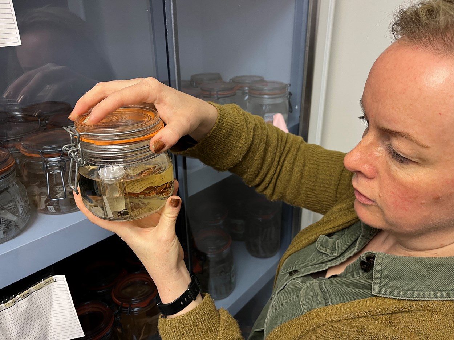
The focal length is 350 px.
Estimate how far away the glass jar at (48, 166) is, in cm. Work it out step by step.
Opposite edges: (43, 131), (51, 214)
True size ≈ 16.1 cm
Size in pixels = √((51 − 43)² + (214 − 131)²) = 83 px
Distance = focal length × true size ÷ size in pixels = 350 × 16.1 ÷ 83 = 67.9 cm
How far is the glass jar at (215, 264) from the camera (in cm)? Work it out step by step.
Opposite edges: (212, 227), (219, 300)
True size ≈ 26.3 cm
Size in pixels = √((219 − 212)² + (300 − 227)²) = 73 px
Distance = focal length × true size ÷ size in pixels = 350 × 26.3 ÷ 73 = 126.1 cm
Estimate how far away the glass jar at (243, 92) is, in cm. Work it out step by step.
Opposite edges: (229, 80), (264, 80)
True size ≈ 12.4 cm
Size in pixels = 264 − 229 = 35 px
Distance = focal length × true size ÷ size in pixels = 350 × 12.4 ÷ 35 = 124.0 cm
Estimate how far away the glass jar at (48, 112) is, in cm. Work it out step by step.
Opposite edges: (23, 117), (71, 109)
True size ≈ 10.4 cm
Size in pixels = √((71 − 23)² + (117 − 109)²) = 49 px
Distance = focal length × true size ÷ size in pixels = 350 × 10.4 ÷ 49 = 74.3 cm
